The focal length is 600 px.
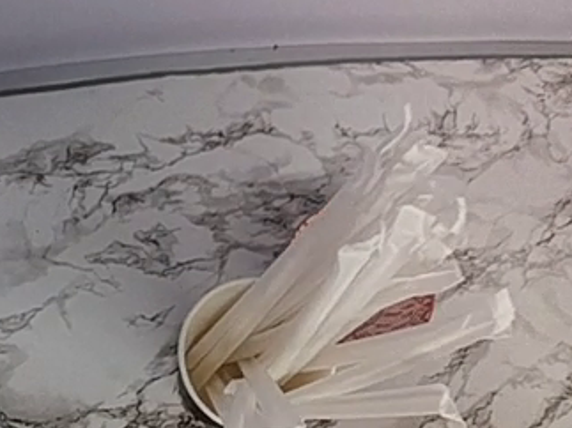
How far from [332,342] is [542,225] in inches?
14.23

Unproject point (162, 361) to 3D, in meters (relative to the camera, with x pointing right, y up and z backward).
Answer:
(-0.086, -0.105, -0.408)

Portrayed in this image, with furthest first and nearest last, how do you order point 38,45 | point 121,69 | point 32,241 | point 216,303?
1. point 121,69
2. point 38,45
3. point 32,241
4. point 216,303

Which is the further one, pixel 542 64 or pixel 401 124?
pixel 542 64

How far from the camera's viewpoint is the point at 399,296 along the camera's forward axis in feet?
0.857

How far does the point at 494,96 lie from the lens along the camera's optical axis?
0.638 m

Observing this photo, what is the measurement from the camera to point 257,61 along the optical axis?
557mm

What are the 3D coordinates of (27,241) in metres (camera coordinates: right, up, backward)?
(-0.191, -0.021, -0.415)

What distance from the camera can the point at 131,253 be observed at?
0.436 m

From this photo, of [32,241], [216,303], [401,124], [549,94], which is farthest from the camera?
[549,94]

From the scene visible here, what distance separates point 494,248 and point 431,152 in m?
0.322

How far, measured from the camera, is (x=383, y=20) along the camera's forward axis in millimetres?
603

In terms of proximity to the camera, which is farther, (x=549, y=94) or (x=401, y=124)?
(x=549, y=94)

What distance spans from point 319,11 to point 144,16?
173 mm

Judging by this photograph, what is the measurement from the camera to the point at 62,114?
18.53 inches

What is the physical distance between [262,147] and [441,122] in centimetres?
19.9

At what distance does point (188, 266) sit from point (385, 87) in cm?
28.1

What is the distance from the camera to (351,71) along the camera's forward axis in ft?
1.924

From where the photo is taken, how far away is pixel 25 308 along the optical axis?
1.290ft

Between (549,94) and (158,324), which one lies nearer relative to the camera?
(158,324)

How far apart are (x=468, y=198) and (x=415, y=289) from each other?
327 millimetres

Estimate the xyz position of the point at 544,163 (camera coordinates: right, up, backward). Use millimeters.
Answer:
(284, 53, -615)

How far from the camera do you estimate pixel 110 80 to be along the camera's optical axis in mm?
500
